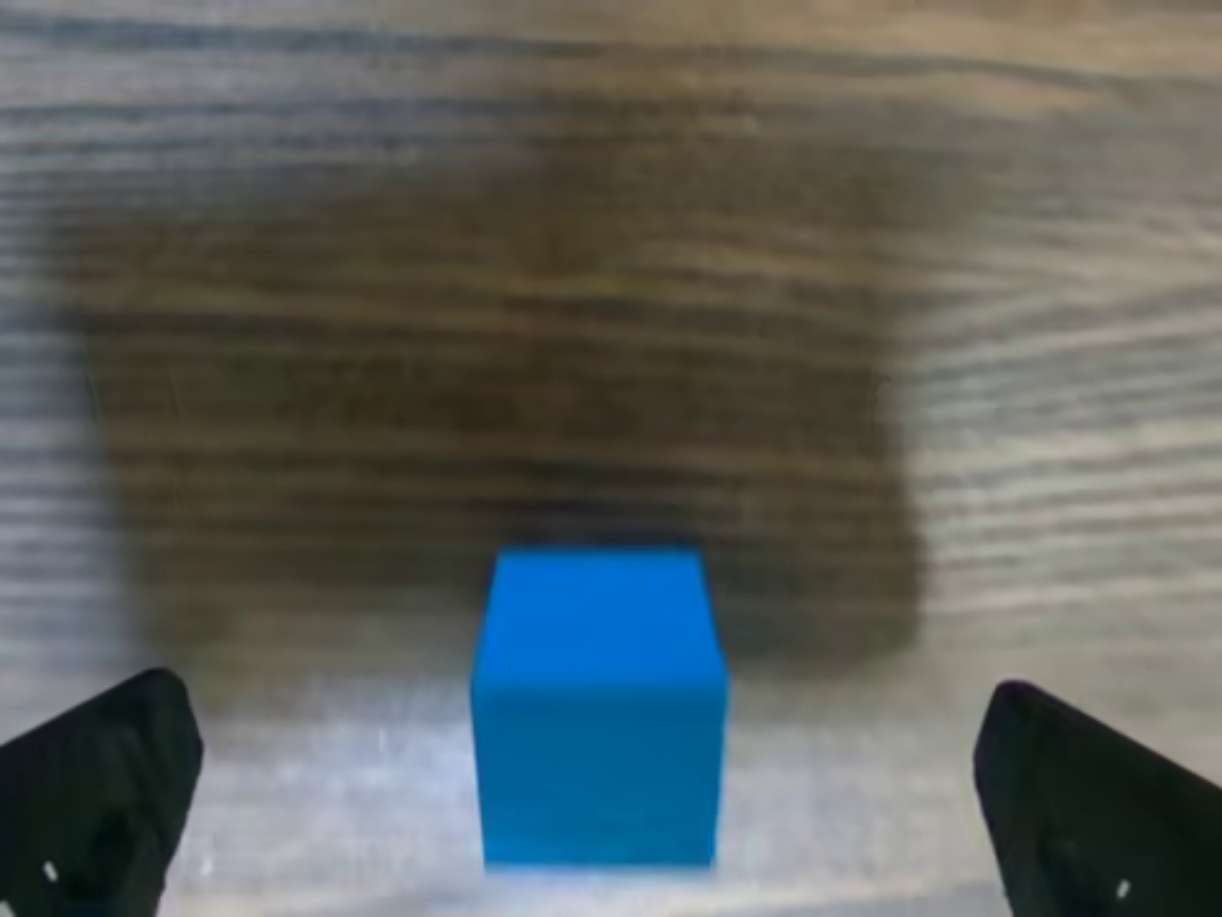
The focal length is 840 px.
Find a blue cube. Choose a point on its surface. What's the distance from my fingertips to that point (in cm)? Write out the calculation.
Where the fingertips would meet: pixel (586, 723), depth ≈ 9.9 cm
Blue cube: pixel (599, 689), depth ≈ 8.2 cm
Ahead = object depth − fingertip depth = 8.2 − 9.9 = -1.7 cm
Right of the fingertips ≈ 0.1 cm
Down from the fingertips ≈ -0.9 cm
Straight-line distance = √(ahead² + right² + down²) = √((-1.7)² + 0.1² + (-0.9)²) = 1.9 cm
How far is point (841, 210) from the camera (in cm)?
8.9
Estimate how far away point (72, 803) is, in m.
0.077
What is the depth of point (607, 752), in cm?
8.4
